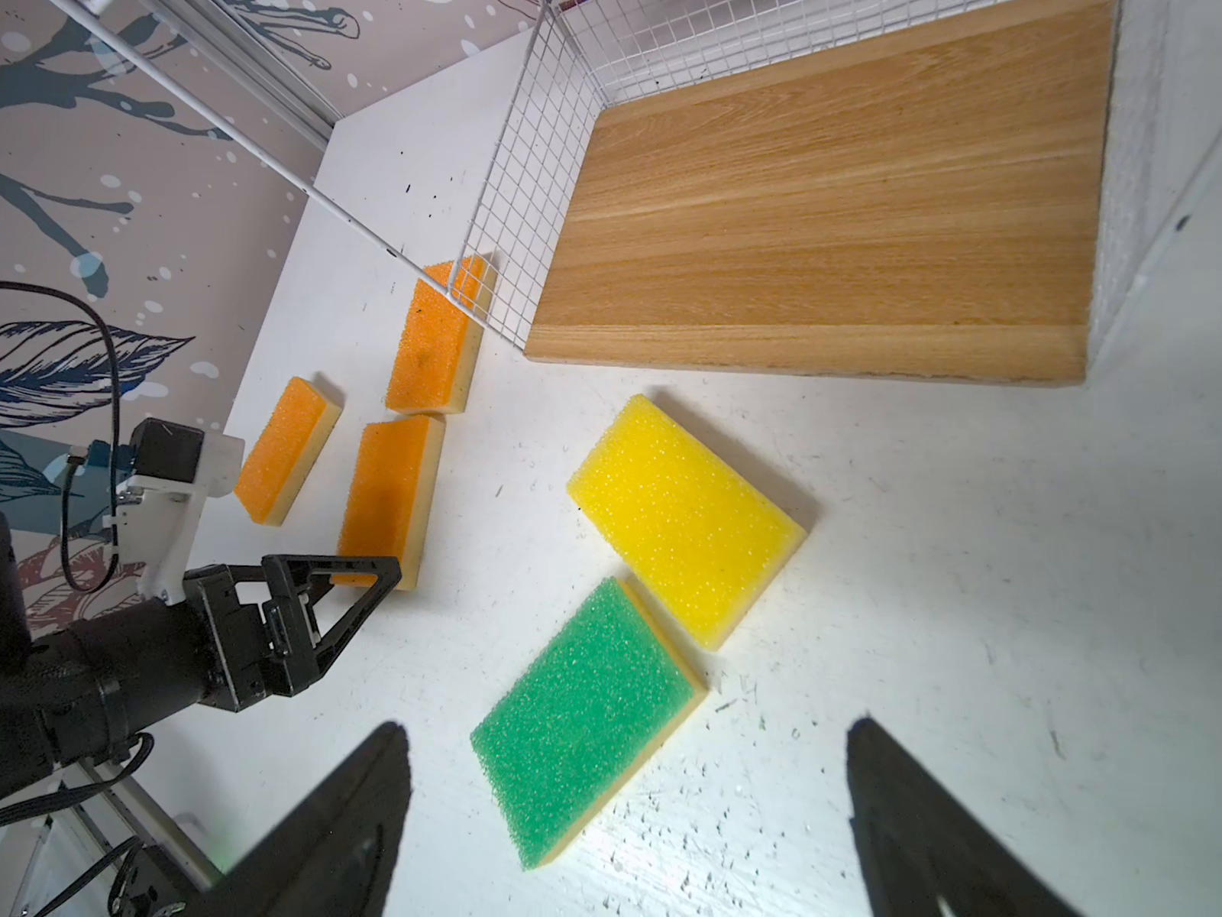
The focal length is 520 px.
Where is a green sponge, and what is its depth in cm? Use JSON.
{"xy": [582, 719], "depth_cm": 25.0}
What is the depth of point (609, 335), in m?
0.316
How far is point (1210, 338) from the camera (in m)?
0.191
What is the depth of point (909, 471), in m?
0.228
